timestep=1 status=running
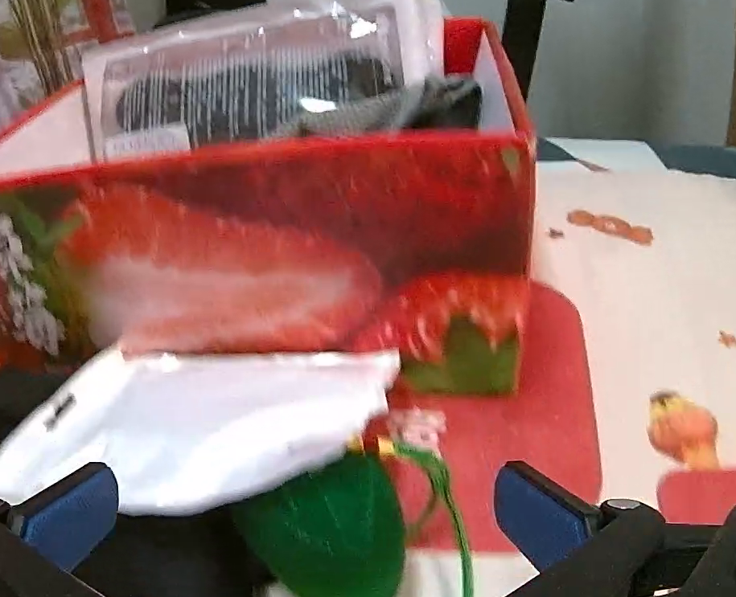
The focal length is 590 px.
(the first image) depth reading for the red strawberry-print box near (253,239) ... 26.8 cm.
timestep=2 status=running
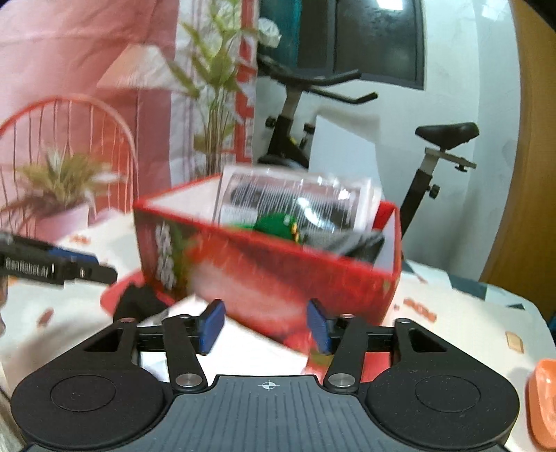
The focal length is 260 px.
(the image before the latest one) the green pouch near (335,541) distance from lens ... 19.0 cm.
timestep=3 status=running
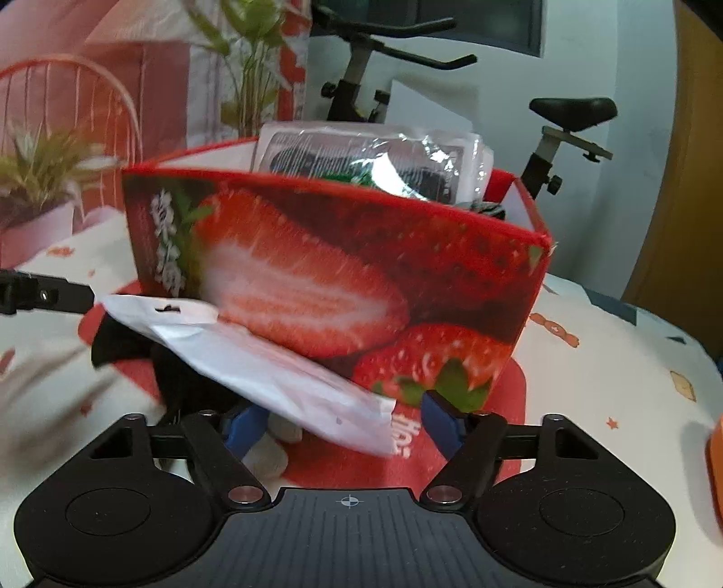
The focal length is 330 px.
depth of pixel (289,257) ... 20.9 cm.
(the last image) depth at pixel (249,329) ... 26.1 cm.
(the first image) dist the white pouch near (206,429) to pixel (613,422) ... 19.9 cm.
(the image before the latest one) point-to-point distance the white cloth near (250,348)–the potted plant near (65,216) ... 55.7 cm.
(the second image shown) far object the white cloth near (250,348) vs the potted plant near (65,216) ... The potted plant.
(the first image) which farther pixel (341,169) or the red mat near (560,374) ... The red mat near (560,374).
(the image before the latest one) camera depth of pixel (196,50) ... 65.7 cm.
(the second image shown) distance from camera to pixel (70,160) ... 46.5 cm.
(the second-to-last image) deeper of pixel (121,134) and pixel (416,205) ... Pixel (416,205).
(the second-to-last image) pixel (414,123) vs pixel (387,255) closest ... Pixel (387,255).
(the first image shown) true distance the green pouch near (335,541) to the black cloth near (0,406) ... 21.5 cm.
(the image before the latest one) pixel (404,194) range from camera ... 121.8 cm.
